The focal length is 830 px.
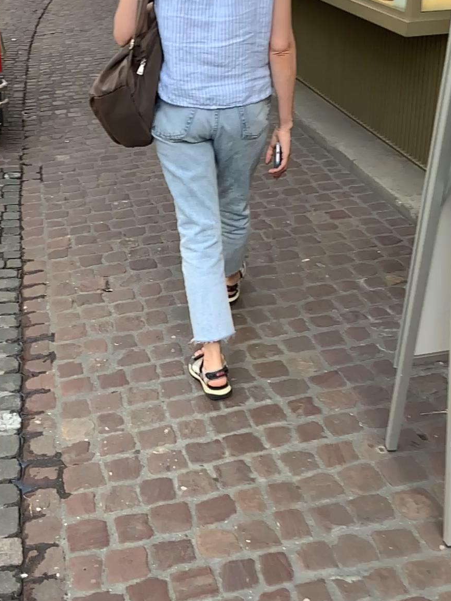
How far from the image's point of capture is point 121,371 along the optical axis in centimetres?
270

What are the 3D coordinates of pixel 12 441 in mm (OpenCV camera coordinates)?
(-618, 411, 2381)

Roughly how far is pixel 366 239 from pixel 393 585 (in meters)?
1.88

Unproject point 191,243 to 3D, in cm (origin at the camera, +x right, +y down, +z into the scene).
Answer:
(-10, -17, 242)

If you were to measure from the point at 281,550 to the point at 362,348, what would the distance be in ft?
3.11

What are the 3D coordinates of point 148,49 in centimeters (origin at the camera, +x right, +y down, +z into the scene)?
(-21, -68, 222)

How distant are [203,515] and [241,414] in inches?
17.0

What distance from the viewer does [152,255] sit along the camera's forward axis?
349cm

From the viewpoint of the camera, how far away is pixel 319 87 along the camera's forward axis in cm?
462

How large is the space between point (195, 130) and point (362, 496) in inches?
42.3

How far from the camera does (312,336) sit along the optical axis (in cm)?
284

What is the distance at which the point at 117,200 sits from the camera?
4.05m

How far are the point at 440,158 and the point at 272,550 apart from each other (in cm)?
98

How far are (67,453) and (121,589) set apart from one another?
1.77 feet

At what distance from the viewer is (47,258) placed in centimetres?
345

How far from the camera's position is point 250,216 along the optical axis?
12.5ft

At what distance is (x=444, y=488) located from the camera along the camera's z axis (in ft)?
6.53

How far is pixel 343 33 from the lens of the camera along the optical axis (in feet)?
13.2
